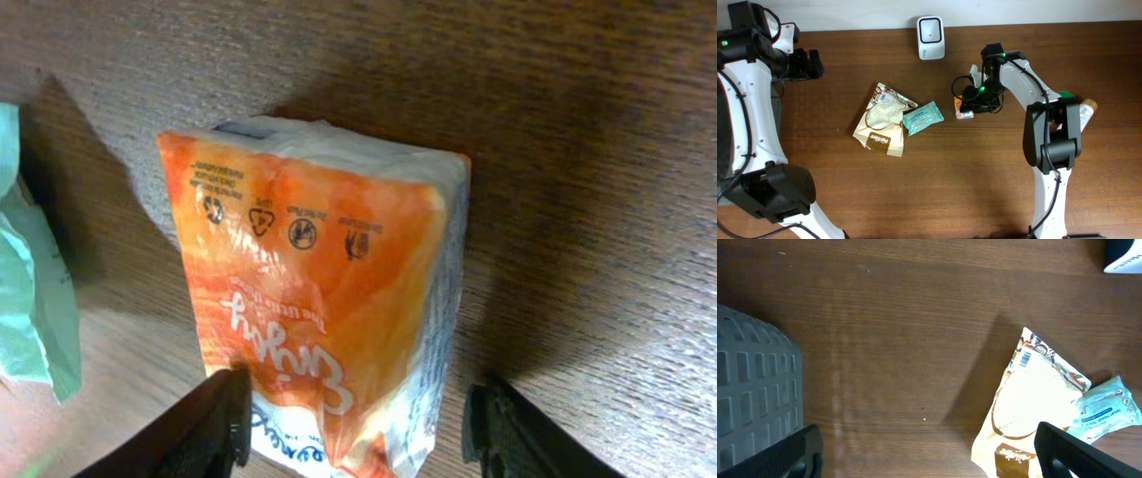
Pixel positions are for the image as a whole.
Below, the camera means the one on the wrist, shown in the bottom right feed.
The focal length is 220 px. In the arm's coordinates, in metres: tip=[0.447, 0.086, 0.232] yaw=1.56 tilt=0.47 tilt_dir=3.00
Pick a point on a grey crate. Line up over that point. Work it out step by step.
Grey crate: pixel (750, 385)
Spot straight below the gripper: (919, 381)
Gap right in the image ≈ -0.159 m
Gap up in the image ≈ 0.007 m
Image right, in the arm's axes = (cos(yaw), sin(yaw)) = (cos(1.56), sin(1.56)) = (0.011, 1.000)
Image up, in the arm's axes = (-sin(yaw), cos(yaw)) = (-1.000, 0.011)
Move = gap right × image right + gap up × image up = -0.159 × (0.011, 1.000) + 0.007 × (-1.000, 0.011) = (-0.009, -0.159) m
Target = tip + move = (0.447, 0.086) + (-0.009, -0.159) = (0.438, -0.073) m
Distance to move = √((-0.009)² + (-0.159)²) = 0.159 m
Already lined up (within 0.02 m)? 0.159 ≥ 0.02, so no
